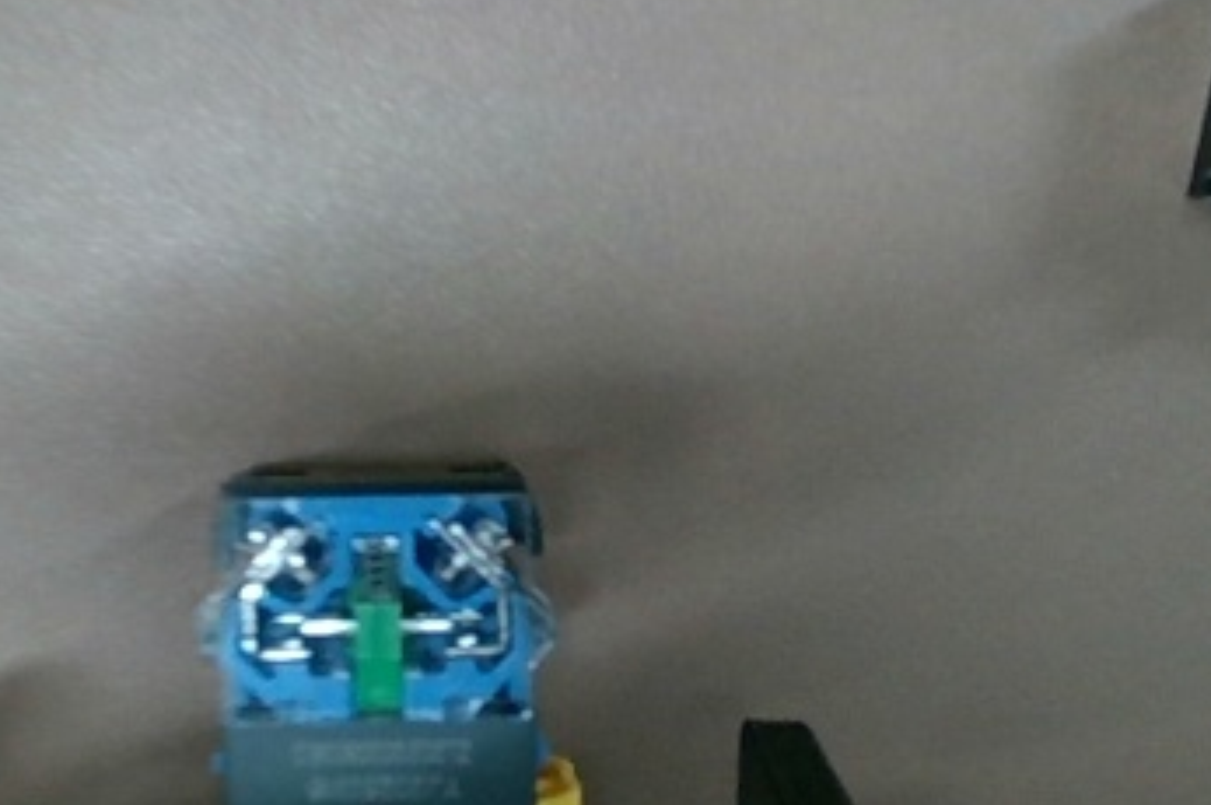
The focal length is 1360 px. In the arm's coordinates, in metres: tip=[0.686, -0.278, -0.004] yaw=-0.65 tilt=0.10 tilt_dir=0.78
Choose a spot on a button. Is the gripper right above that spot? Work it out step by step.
Button: pixel (376, 729)
Going straight down, the gripper lands at: (342, 752)
Offset right in the image ~ 0.005 m
Offset up in the image ~ 0.010 m
Image right, in the arm's axes = (cos(yaw), sin(yaw)) = (cos(-0.65), sin(-0.65)) = (0.796, -0.605)
Image up, in the arm's axes = (-sin(yaw), cos(yaw)) = (0.605, 0.796)
Move = offset right * image right + offset up * image up = 0.005 * (0.796, -0.605) + 0.010 * (0.605, 0.796) = (0.010, 0.005) m
Goal = tip + move = (0.686, -0.278) + (0.010, 0.005) = (0.696, -0.273) m
Length of the move = sqrt(0.010**2 + 0.005**2) = 0.011 m
Lined up (within 0.02 m)? 0.011 < 0.02, so yes
